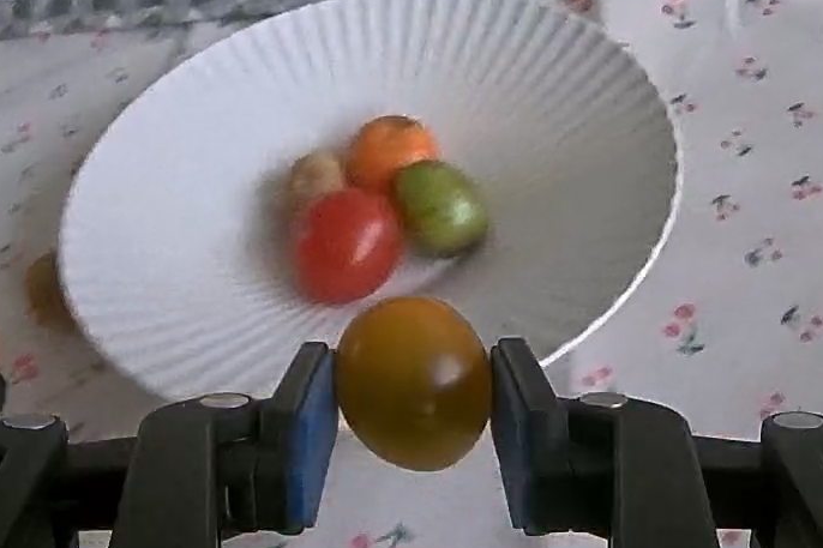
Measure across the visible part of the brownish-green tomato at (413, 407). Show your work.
Real size ≈ 2.7 cm
Opposite edges: (413, 297), (413, 470)
Apparent size = 470 - 297 = 173 px
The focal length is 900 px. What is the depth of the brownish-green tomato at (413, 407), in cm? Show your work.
Depth = focal length × real size / apparent size = 900 × 2.7 / 173 = 14.0 cm
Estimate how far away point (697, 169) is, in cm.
32.2
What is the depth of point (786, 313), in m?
0.27
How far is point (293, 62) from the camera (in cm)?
37.2
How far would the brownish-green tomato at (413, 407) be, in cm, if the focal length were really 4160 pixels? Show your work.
Depth = focal length × real size / apparent size = 4160 × 2.7 / 173 = 64.9 cm
